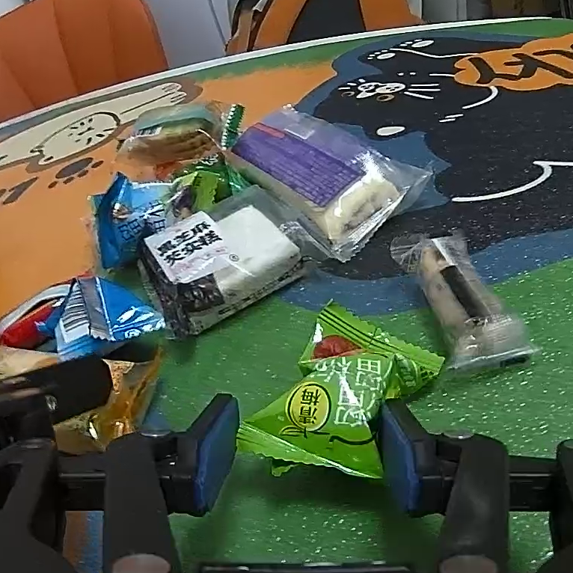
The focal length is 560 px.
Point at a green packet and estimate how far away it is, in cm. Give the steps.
Position in the image: (317, 423)
Opposite edges: (308, 464), (319, 360)
Size in the image = √((319 − 308)² + (464 − 360)²) = 105 px
True size ≈ 2.7 cm
Distance from the camera = focal length × true size / size in the image = 560 × 2.7 / 105 = 14.4 cm
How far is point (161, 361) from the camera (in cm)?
22.7
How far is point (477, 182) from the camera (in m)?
0.270
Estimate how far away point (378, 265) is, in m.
0.241
